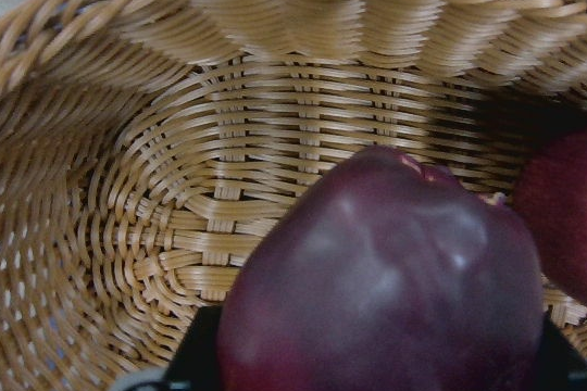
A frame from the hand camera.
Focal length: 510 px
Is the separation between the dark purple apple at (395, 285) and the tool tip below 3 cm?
no
